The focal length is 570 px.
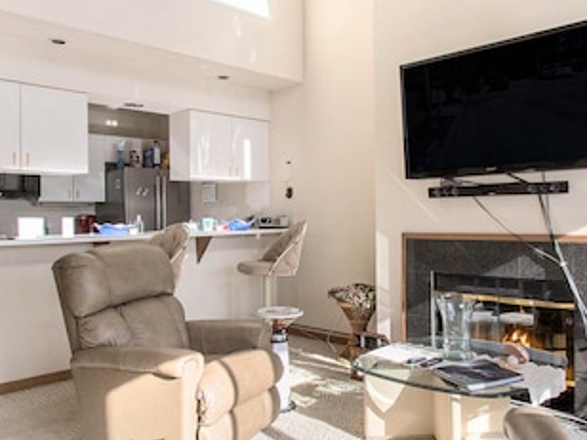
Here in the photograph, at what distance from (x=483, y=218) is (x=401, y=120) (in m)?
0.88

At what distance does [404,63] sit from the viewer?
150 inches

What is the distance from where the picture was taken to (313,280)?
17.5ft

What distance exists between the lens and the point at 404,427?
2.91 m

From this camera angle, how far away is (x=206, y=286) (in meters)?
5.10

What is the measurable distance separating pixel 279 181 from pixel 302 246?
0.86 metres

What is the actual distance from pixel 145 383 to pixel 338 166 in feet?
9.68

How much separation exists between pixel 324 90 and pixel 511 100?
2.26 meters

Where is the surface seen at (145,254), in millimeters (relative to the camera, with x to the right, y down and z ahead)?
(-813, 184, 3294)

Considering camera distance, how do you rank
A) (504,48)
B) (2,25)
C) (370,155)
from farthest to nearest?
1. (370,155)
2. (2,25)
3. (504,48)

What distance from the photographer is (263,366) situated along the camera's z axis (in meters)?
2.87

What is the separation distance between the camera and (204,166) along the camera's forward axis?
5272 millimetres

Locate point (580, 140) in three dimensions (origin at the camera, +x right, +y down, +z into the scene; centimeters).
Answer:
(155, -43, 293)

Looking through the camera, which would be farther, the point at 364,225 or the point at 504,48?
the point at 364,225

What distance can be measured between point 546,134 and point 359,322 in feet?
6.81

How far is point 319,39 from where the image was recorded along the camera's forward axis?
17.1 feet

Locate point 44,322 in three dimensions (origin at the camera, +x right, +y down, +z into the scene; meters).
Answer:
(-1.70, 0.70, 4.15)

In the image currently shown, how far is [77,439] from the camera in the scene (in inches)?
123

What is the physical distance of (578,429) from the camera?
2.96 metres

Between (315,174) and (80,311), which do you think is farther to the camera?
(315,174)

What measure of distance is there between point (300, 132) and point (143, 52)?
5.36ft

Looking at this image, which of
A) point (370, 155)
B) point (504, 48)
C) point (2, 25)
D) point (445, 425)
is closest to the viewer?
point (445, 425)

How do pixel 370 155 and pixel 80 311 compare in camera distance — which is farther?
pixel 370 155
